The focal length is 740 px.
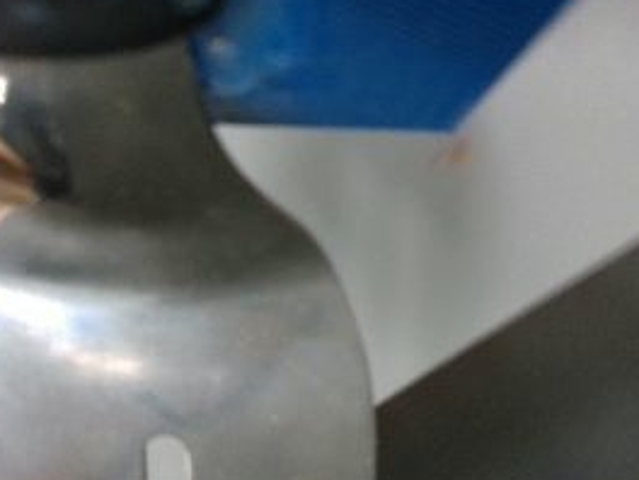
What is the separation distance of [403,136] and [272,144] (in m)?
0.025

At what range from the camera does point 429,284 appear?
158 mm

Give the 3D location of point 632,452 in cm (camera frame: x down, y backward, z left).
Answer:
(8.7, -30.1, -12.8)

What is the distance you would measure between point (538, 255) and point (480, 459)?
0.218 meters

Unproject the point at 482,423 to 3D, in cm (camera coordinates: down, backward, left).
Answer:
(8.8, -35.7, -7.9)

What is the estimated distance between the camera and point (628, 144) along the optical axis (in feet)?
0.475

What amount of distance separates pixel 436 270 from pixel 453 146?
1.09 inches

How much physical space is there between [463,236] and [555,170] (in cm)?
2.2

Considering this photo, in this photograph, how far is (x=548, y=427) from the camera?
33.6 cm

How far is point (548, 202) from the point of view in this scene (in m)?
0.150

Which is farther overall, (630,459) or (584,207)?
(630,459)

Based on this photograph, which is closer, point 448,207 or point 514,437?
point 448,207

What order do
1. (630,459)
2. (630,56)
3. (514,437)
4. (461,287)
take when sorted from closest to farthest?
(630,56), (461,287), (630,459), (514,437)

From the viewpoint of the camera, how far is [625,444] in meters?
0.306

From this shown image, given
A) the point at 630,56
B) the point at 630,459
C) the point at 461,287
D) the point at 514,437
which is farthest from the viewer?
the point at 514,437

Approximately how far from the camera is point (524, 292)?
15.9cm

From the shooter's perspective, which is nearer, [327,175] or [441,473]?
[327,175]

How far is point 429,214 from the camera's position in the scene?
0.494ft

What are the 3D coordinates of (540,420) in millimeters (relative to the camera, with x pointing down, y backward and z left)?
(83, -340, -102)

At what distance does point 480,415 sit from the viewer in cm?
35.7

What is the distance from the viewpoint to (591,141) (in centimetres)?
14.4

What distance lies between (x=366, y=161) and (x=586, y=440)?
0.750 ft
